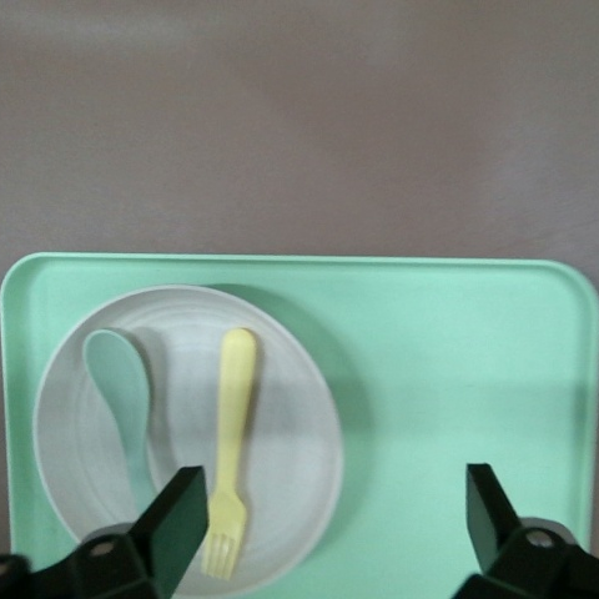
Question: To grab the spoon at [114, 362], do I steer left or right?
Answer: left

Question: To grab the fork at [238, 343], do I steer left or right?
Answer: left

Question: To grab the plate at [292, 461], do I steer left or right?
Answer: left

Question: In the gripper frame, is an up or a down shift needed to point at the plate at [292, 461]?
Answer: down

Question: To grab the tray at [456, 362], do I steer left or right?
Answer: right

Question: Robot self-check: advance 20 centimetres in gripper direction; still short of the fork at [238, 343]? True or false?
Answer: False

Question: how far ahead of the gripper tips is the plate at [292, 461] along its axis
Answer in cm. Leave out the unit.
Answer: 13.8

